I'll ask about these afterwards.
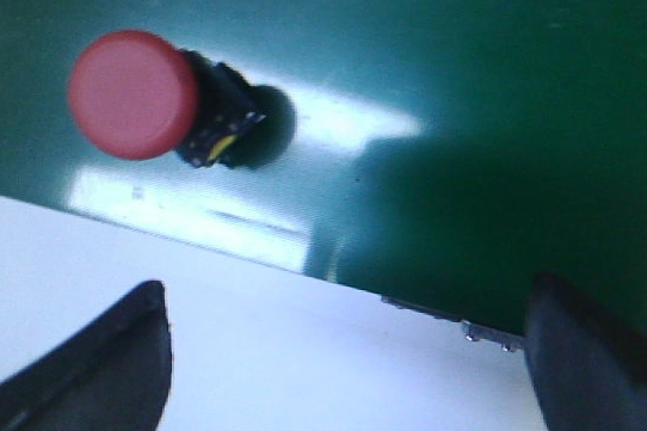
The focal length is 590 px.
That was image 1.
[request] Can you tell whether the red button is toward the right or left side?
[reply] Left.
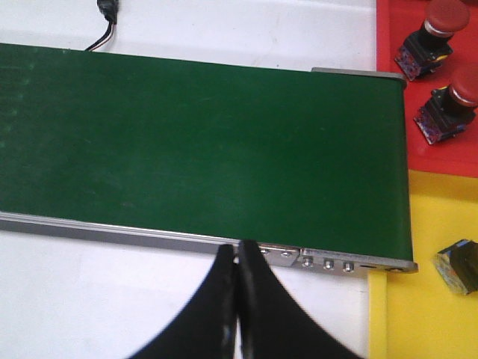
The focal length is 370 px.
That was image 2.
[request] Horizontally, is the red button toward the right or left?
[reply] Right.
